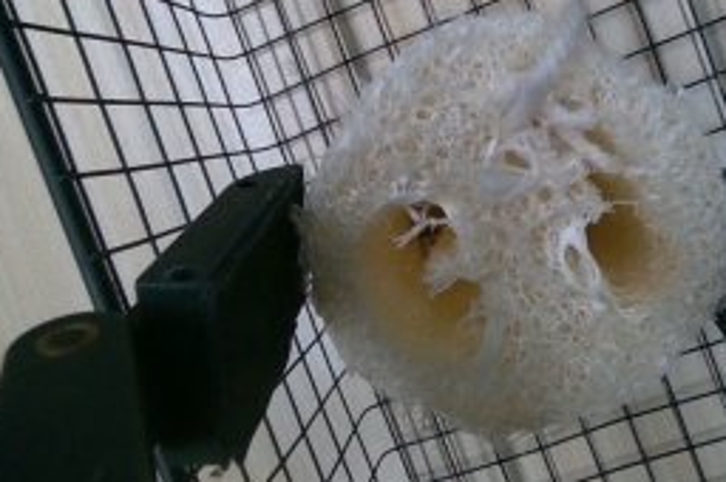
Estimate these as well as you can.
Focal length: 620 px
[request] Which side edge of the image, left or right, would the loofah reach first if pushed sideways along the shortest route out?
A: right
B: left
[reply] A
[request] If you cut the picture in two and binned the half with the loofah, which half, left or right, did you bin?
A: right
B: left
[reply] A
